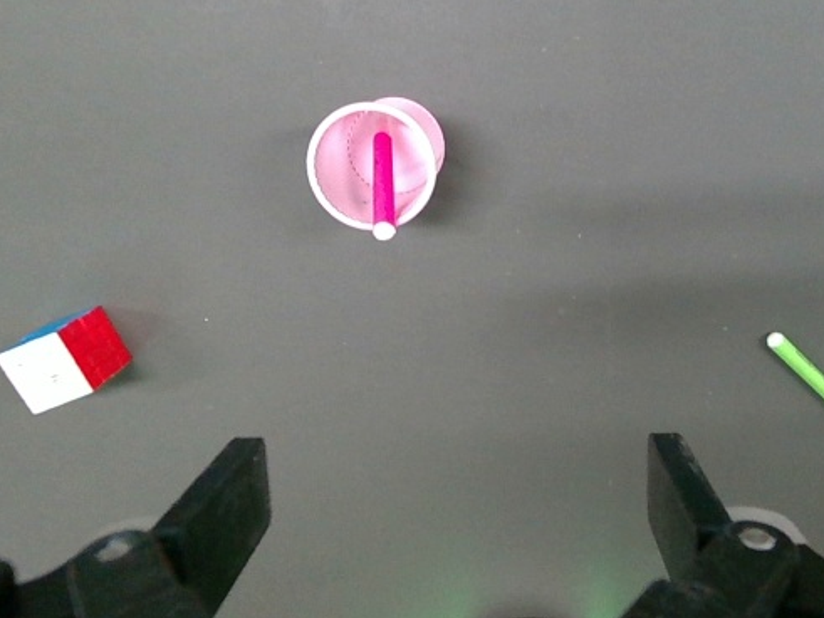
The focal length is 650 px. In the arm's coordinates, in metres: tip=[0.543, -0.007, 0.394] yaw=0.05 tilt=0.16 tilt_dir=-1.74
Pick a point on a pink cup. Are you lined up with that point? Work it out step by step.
Pink cup: pixel (341, 175)
Spot straight below the gripper: (504, 192)
Offset right in the image ~ -0.127 m
Offset up in the image ~ 0.024 m
Image right, in the arm's axes = (cos(yaw), sin(yaw)) = (cos(0.05), sin(0.05)) = (0.999, 0.050)
Image up, in the arm's axes = (-sin(yaw), cos(yaw)) = (-0.050, 0.999)
Move = offset right * image right + offset up * image up = -0.127 * (0.999, 0.050) + 0.024 * (-0.050, 0.999) = (-0.128, 0.018) m
New position = tip + move = (0.543, -0.007) + (-0.128, 0.018) = (0.415, 0.011) m
Distance to move = sqrt((-0.128)**2 + 0.018**2) = 0.129 m
Lined up (within 0.02 m)? 0.129 >= 0.02, so no
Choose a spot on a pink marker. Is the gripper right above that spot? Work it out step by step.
Pink marker: pixel (383, 141)
Spot straight below the gripper: (504, 192)
Offset right in the image ~ -0.091 m
Offset up in the image ~ 0.050 m
Image right, in the arm's axes = (cos(yaw), sin(yaw)) = (cos(0.05), sin(0.05)) = (0.999, 0.050)
Image up, in the arm's axes = (-sin(yaw), cos(yaw)) = (-0.050, 0.999)
Move = offset right * image right + offset up * image up = -0.091 * (0.999, 0.050) + 0.050 * (-0.050, 0.999) = (-0.093, 0.045) m
New position = tip + move = (0.543, -0.007) + (-0.093, 0.045) = (0.450, 0.038) m
Distance to move = sqrt((-0.093)**2 + 0.045**2) = 0.103 m
Lined up (within 0.02 m)? 0.103 >= 0.02, so no
